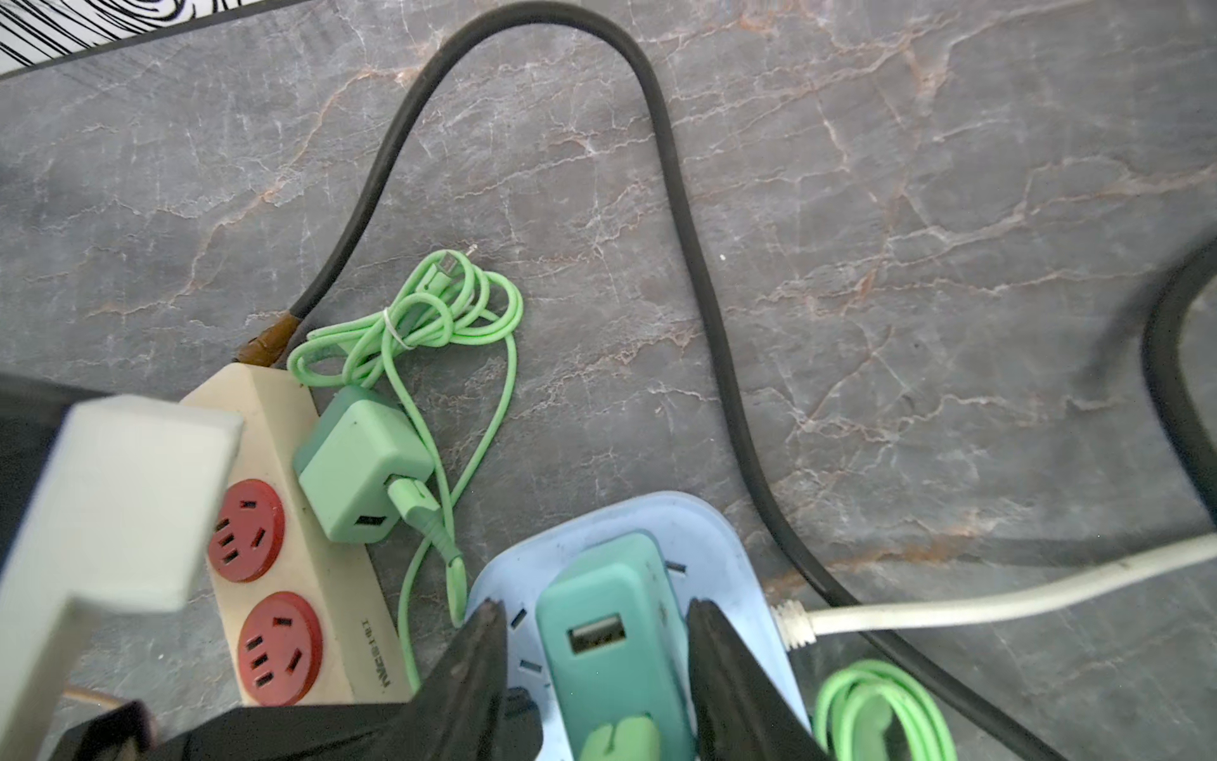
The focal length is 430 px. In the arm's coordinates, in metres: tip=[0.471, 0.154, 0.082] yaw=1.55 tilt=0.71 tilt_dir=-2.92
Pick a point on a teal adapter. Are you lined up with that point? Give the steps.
Teal adapter: pixel (613, 593)
Where the gripper would land if lowered vertically: (597, 621)
Offset right in the image ≈ 0.004 m
Offset up in the image ≈ 0.007 m
Image right, in the arm's axes = (cos(yaw), sin(yaw)) = (cos(1.55), sin(1.55)) = (0.021, 1.000)
Image up, in the arm's axes = (-sin(yaw), cos(yaw)) = (-1.000, 0.021)
Move = offset right × image right + offset up × image up = 0.004 × (0.021, 1.000) + 0.007 × (-1.000, 0.021) = (-0.007, 0.004) m
Goal = tip + move = (0.471, 0.154) + (-0.007, 0.004) = (0.464, 0.158) m
Length of the move = √((-0.007)² + 0.004²) = 0.008 m
Lined up (within 0.02 m)? 0.008 < 0.02, so yes
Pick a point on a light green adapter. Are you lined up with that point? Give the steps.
Light green adapter: pixel (360, 460)
Where the gripper would land if lowered vertically: (597, 621)
Offset right in the image ≈ -0.098 m
Offset up in the image ≈ 0.035 m
Image right, in the arm's axes = (cos(yaw), sin(yaw)) = (cos(1.55), sin(1.55)) = (0.021, 1.000)
Image up, in the arm's axes = (-sin(yaw), cos(yaw)) = (-1.000, 0.021)
Move = offset right × image right + offset up × image up = -0.098 × (0.021, 1.000) + 0.035 × (-1.000, 0.021) = (-0.037, -0.097) m
Goal = tip + move = (0.471, 0.154) + (-0.037, -0.097) = (0.434, 0.057) m
Length of the move = √((-0.037)² + (-0.097)²) = 0.104 m
Lined up (within 0.02 m)? 0.104 ≥ 0.02, so no
